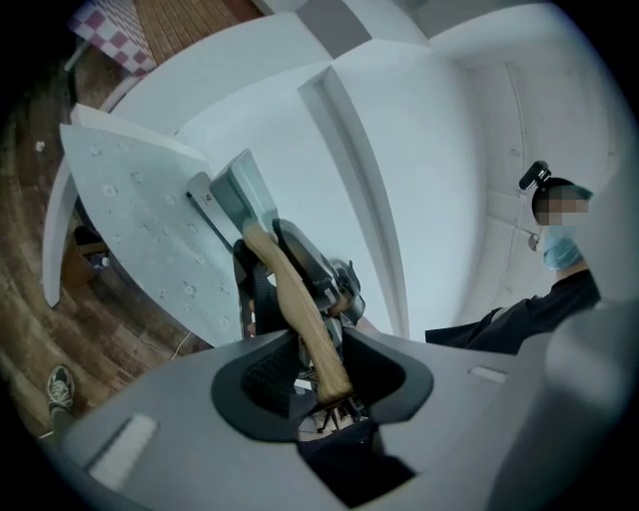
Compute the depth of point <424, 297> in camera coordinates. (in cm) Say it as you would aloud. -> One hundred forty centimetres
Is the distance from the camera to point <322, 147> smaller than the distance from the camera to point <411, 337>? -> Yes
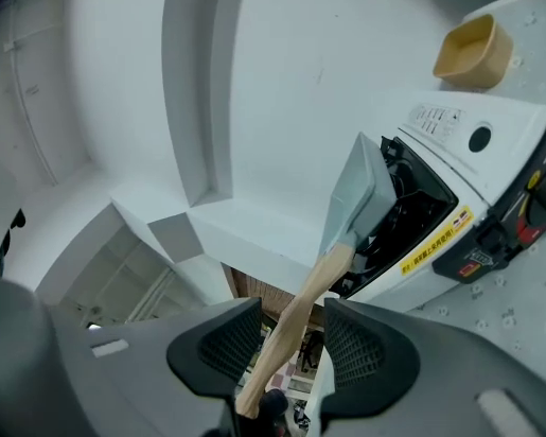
Compute the depth of point <234, 227> in camera coordinates. (in cm) Say it as you would aloud. -> Seventy-two centimetres
Is the distance from the camera to point <372, 284> smaller than the distance from the camera to point <273, 193>? -> Yes
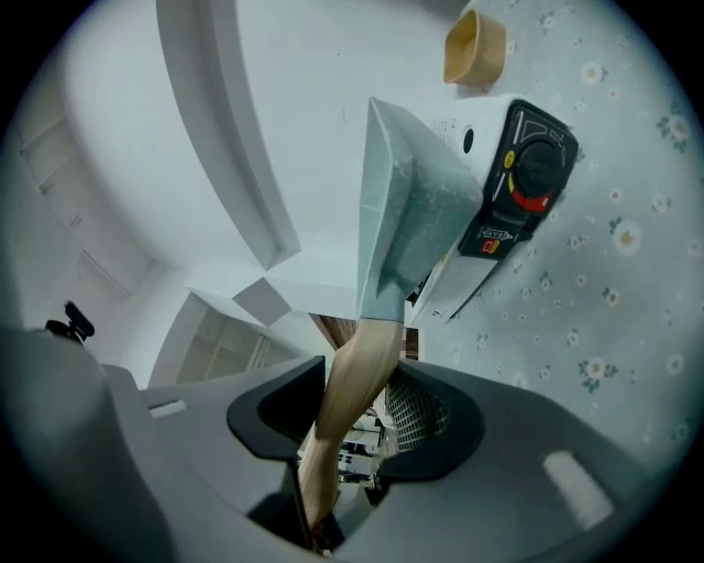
Compute the depth of point <261, 312> in camera coordinates. (in cm) Say it as you would aloud. -> Ninety-five centimetres
Is the distance from the camera to point <270, 321> smaller than the distance from the camera to point <473, 324>? -> No
